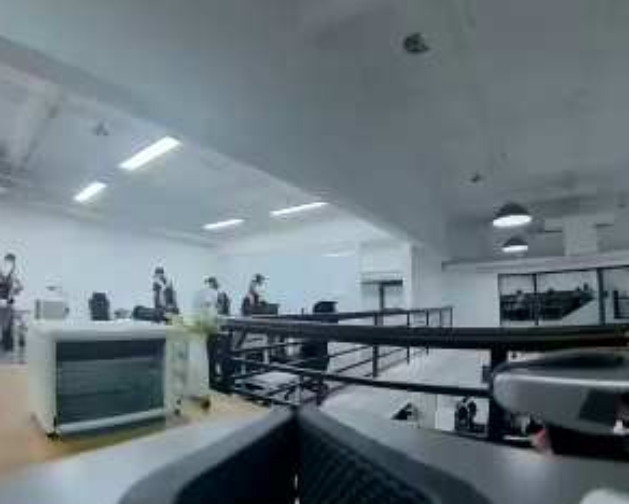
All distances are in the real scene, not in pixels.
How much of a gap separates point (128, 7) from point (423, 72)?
3.078 metres

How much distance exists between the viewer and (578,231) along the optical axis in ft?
19.349

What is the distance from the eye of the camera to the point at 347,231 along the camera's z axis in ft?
21.586

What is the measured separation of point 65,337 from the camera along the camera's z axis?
63.4cm

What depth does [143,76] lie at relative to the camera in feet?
4.886

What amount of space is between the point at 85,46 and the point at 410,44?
2040 millimetres

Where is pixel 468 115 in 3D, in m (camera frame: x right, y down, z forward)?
(2.106, -1.855, 4.027)

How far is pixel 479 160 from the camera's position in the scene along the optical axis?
16.983ft

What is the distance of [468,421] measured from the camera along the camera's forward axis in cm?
709.7

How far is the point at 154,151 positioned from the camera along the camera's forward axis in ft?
11.355

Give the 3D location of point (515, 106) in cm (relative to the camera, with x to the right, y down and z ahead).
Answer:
(269.0, -192.3, 375.6)

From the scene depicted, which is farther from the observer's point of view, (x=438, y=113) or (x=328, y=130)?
(x=438, y=113)

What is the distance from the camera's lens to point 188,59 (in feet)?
5.706

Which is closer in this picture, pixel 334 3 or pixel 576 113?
pixel 334 3

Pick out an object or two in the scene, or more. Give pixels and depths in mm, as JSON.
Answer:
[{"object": "table", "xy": [24, 436], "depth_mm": 564}]

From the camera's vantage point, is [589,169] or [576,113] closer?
[576,113]

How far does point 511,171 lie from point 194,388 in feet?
20.618

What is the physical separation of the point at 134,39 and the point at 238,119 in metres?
0.835
